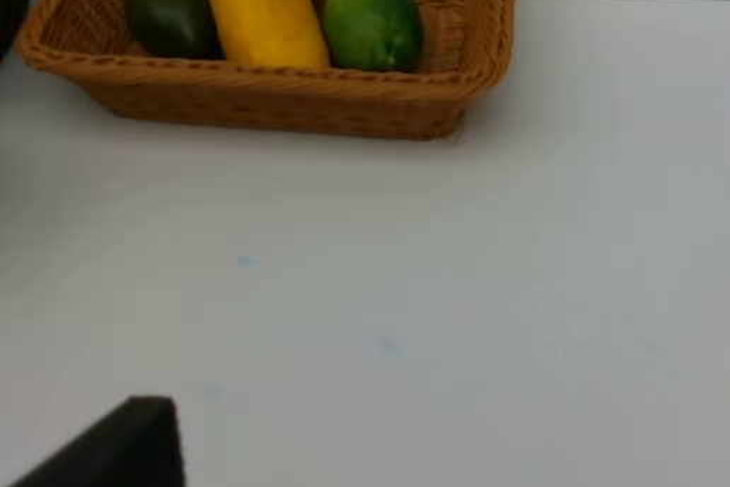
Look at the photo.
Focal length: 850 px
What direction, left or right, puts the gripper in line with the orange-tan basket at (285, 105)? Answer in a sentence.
The orange-tan basket at (285, 105) is positioned to the gripper's left.

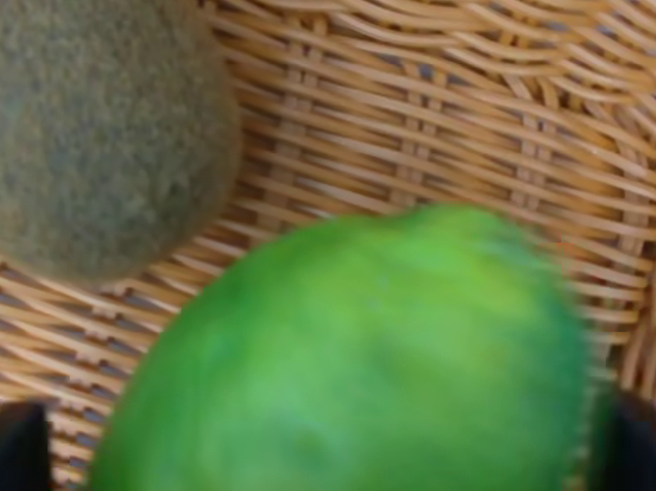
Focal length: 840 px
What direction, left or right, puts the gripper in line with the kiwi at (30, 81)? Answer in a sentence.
The kiwi at (30, 81) is positioned to the gripper's left.

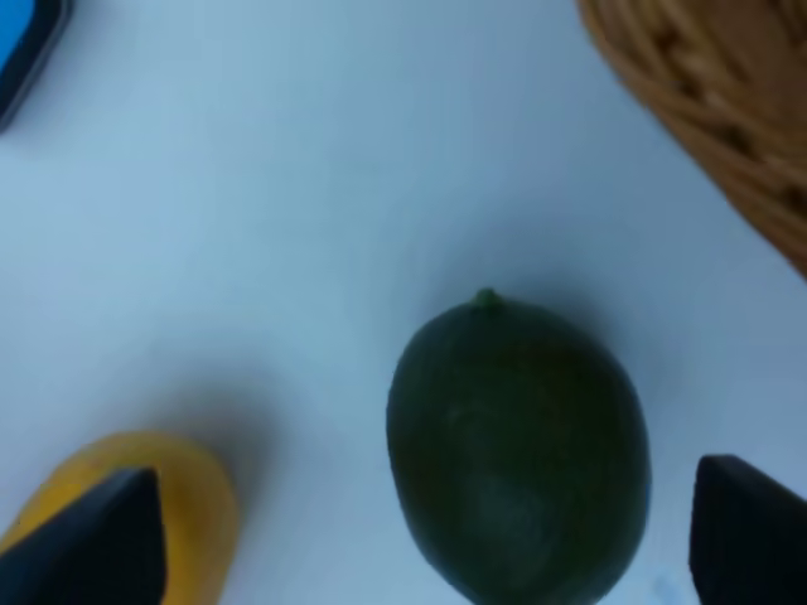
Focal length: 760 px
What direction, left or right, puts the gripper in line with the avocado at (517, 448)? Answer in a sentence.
The avocado at (517, 448) is positioned to the gripper's right.

